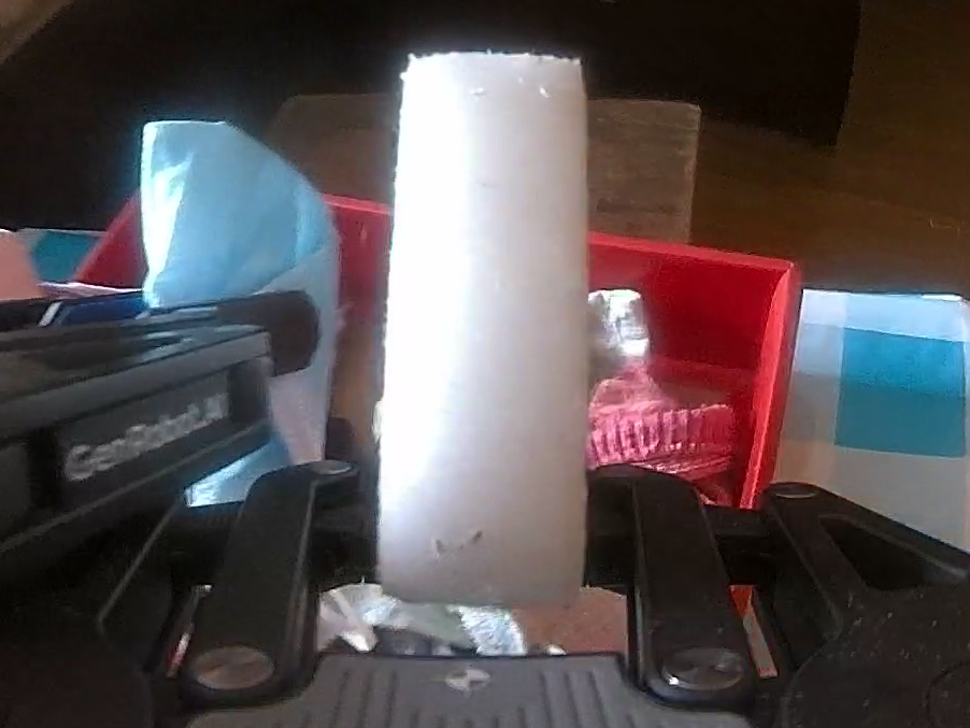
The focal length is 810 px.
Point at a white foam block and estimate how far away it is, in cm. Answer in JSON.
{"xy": [468, 533], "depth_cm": 7.5}
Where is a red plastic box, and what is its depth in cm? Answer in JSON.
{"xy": [725, 315], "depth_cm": 27.9}
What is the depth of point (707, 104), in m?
0.757
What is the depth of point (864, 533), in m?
0.079
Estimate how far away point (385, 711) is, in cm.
5.3
